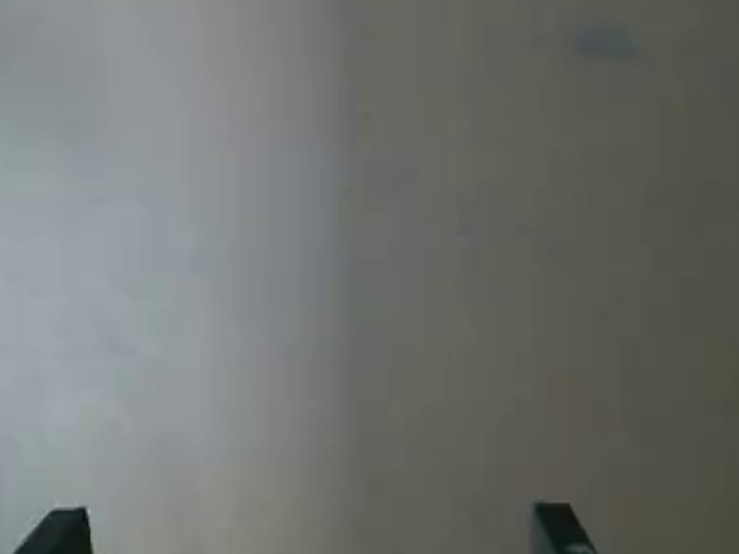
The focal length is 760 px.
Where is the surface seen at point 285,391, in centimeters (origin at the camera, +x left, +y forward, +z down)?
(6.4, 58.6, 8.8)

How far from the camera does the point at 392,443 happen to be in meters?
0.583

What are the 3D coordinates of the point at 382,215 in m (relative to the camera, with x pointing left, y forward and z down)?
(-0.009, 0.542, -0.044)

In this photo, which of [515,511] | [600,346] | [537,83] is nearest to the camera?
[537,83]

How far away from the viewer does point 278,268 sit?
0.563 meters

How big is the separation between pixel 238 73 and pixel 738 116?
337mm

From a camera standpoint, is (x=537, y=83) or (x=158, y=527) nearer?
(x=537, y=83)

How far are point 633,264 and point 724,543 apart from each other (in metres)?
0.221

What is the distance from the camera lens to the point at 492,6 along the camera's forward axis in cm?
49.8

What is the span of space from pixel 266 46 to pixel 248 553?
400mm

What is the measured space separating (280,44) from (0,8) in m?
0.214

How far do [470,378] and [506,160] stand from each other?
0.161m

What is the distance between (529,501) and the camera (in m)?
0.578

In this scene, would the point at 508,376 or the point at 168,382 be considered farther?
the point at 168,382

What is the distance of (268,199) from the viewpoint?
1.808ft

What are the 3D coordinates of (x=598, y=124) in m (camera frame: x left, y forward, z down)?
(-0.153, 0.506, -0.102)

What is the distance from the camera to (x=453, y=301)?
549 mm

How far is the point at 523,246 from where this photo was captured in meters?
0.533

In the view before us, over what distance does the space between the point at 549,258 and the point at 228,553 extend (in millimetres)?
352

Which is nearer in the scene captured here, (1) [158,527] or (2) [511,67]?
(2) [511,67]

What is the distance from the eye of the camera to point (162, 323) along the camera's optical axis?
0.587 meters

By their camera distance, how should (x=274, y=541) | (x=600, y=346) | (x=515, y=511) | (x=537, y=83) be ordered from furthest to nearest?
(x=274, y=541) → (x=515, y=511) → (x=600, y=346) → (x=537, y=83)

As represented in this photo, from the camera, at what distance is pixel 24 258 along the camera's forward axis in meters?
0.592
